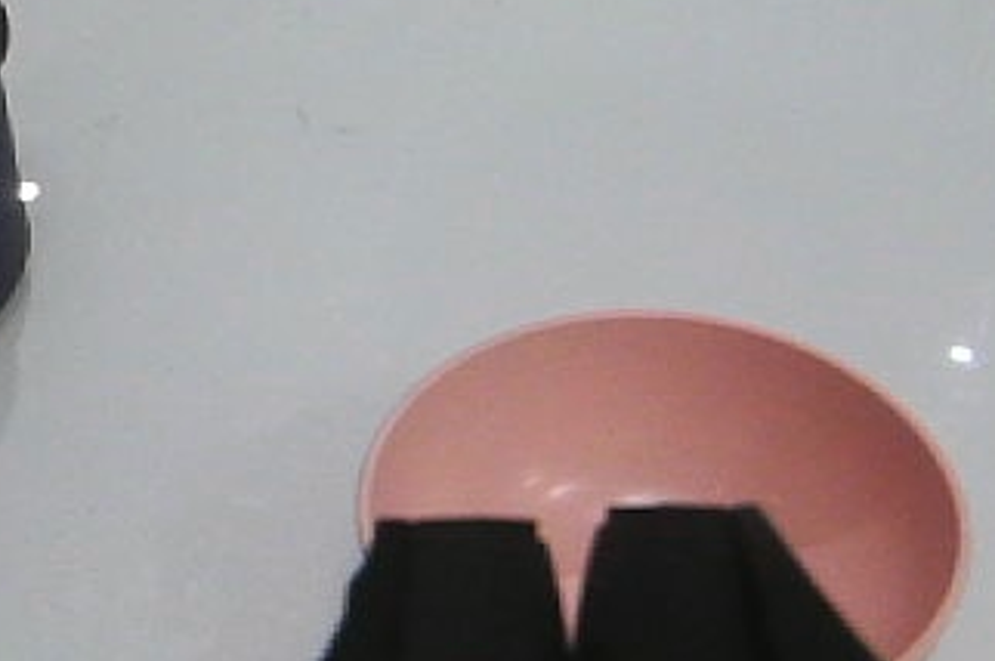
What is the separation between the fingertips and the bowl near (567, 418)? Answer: It's 0.279 m.
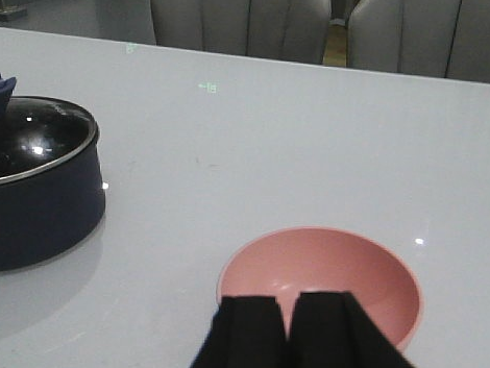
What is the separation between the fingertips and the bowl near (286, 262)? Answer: It's 0.281 m.
